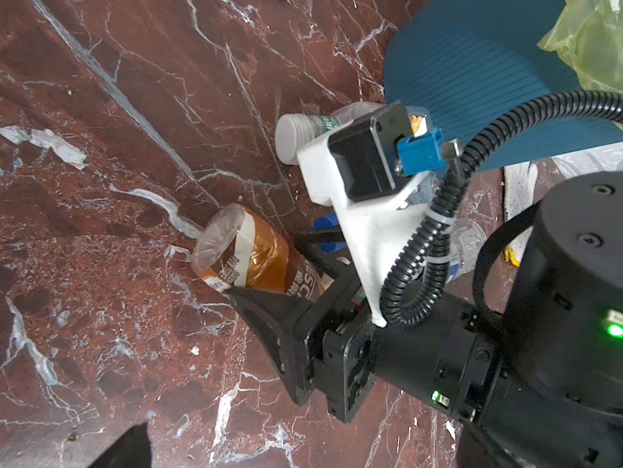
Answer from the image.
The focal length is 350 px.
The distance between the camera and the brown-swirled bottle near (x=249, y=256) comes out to 0.228 m.
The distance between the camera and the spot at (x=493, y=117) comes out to 0.353 m.
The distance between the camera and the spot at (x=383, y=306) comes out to 0.160 m.
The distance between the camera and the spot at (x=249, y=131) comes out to 0.308 m.
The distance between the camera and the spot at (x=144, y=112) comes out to 0.255 m.
